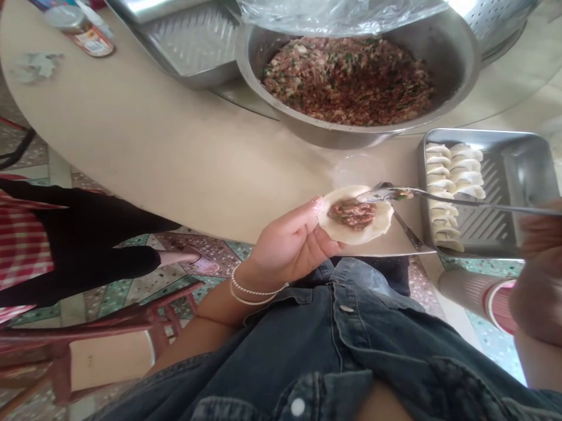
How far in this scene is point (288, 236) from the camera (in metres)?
0.149

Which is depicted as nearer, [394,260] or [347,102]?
[347,102]

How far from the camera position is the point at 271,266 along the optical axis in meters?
0.154

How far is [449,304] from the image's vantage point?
897 millimetres

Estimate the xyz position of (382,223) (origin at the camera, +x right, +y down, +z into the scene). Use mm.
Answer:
(94, 16, 157)

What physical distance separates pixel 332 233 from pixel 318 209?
3.9 centimetres

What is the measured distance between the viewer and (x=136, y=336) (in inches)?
28.69

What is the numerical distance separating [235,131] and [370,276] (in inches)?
18.21

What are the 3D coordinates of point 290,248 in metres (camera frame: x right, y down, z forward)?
(0.008, 0.042, 0.152)

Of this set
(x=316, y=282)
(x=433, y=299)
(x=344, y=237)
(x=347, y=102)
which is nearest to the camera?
(x=344, y=237)

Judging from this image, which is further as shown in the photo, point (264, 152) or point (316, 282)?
point (316, 282)

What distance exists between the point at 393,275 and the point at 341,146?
43.2cm

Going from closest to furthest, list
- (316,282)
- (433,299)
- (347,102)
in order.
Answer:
(347,102)
(316,282)
(433,299)

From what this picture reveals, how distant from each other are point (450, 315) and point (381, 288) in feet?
3.442

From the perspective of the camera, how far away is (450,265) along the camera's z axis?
923mm

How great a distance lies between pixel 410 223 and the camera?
26.4 cm

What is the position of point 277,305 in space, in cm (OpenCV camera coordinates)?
(-0.2, 15.5, 23.4)

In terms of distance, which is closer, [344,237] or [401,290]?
[344,237]

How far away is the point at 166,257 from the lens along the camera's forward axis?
116.1 centimetres

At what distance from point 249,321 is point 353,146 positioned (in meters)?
0.339

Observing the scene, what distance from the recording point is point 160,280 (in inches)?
45.18

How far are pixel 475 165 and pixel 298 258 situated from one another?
13.48 inches

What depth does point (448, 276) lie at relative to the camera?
91.7 centimetres
